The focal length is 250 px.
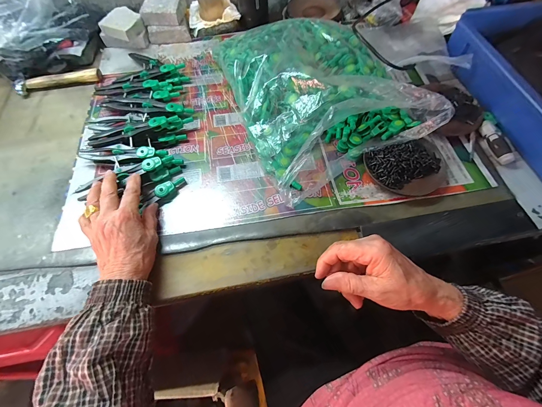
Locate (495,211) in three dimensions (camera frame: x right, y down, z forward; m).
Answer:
(0.309, 0.012, 0.346)

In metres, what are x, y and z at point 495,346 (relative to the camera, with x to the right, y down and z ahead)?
(0.230, 0.146, 0.258)

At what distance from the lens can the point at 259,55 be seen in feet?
1.328

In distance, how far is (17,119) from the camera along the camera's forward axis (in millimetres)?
456

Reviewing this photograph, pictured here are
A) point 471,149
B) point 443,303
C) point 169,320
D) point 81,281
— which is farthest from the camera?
point 169,320

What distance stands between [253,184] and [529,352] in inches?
14.25

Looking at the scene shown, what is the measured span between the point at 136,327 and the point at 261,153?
264 mm

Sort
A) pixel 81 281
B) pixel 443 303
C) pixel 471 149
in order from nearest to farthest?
pixel 443 303 < pixel 81 281 < pixel 471 149

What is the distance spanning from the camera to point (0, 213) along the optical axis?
1.204 ft

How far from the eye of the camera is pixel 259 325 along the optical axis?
478mm

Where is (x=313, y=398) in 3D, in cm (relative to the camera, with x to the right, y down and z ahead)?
(6.4, 29.1, 37.6)

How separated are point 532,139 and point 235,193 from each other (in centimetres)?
44.4

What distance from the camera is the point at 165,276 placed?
0.318 metres

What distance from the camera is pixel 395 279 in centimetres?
24.8

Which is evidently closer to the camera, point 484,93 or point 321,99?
point 321,99

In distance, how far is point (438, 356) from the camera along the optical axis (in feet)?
1.141

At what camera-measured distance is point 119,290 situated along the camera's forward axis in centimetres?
26.0

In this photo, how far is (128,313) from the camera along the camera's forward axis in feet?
0.817

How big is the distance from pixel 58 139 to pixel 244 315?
458 millimetres

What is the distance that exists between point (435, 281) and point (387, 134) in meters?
0.227

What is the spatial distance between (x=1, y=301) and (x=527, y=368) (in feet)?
1.964

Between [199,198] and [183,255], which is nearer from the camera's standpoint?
[183,255]

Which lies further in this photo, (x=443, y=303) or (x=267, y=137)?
(x=267, y=137)
